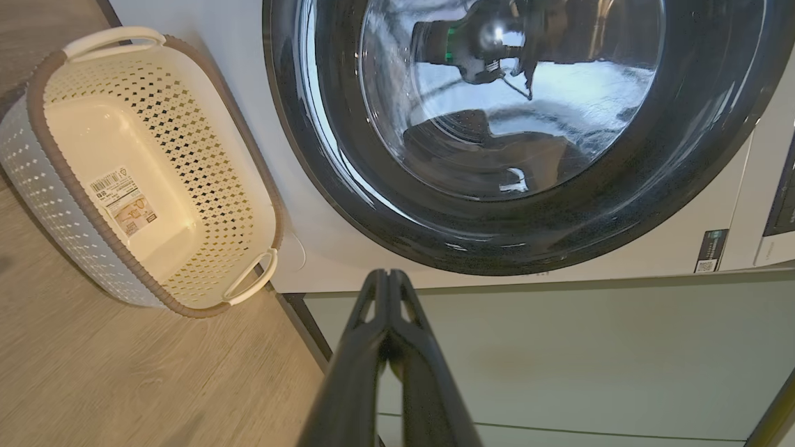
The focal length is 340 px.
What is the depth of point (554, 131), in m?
0.363
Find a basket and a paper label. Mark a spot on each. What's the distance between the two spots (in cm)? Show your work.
Basket: pixel (131, 158), depth ≈ 44.3 cm
Paper label: pixel (119, 195), depth ≈ 42.4 cm
Difference across the image ≈ 5.1 cm
Depth difference = 44.3 − 42.4 = 1.9 cm
Distance = √(difference across the image² + depth difference²) = √(5.1² + 1.9²) = 5.4 cm
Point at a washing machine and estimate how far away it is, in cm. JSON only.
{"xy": [518, 136], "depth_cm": 37.6}
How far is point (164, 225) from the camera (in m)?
0.476
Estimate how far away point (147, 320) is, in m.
0.441
